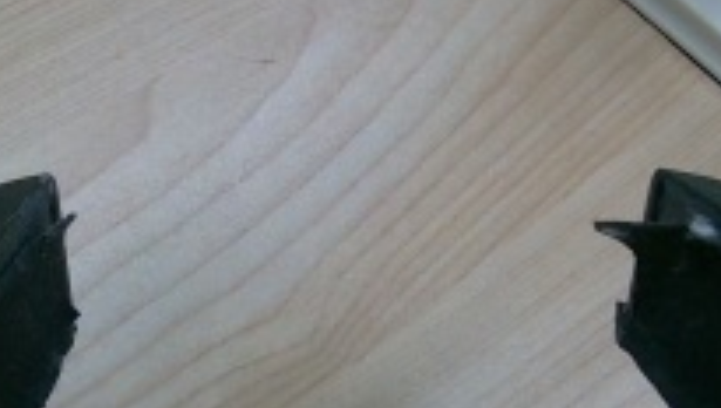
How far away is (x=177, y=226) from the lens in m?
0.17

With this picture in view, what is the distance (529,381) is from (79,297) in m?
0.10

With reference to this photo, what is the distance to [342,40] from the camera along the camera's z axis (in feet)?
0.67

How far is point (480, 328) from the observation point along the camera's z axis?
17.3 centimetres

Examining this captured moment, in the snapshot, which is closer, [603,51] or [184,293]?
[184,293]

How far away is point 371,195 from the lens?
0.18 metres

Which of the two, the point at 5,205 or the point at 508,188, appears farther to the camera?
the point at 508,188

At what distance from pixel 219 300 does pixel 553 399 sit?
76 millimetres

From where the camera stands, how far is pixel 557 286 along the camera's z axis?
0.594 feet

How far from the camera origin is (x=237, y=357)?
161 mm

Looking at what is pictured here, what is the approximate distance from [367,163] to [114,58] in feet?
0.23

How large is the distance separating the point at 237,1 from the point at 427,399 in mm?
114

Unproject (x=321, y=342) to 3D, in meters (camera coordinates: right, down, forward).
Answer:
(-0.009, 0.030, 0.166)

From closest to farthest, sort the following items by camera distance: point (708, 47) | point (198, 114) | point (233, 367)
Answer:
point (233, 367), point (198, 114), point (708, 47)

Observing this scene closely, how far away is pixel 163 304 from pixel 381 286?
4.9 centimetres

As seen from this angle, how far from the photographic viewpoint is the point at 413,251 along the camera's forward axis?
7.06 inches

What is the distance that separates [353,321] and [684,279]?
85mm

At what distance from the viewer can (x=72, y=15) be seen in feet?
0.64

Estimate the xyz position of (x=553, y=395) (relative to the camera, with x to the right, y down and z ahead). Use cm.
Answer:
(4.2, 4.2, 16.9)

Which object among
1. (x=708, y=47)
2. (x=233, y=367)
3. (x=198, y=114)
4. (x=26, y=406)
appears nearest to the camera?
(x=26, y=406)

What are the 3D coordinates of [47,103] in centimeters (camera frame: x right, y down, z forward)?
(-7.6, -2.4, 18.2)

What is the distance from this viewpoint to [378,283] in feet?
0.57
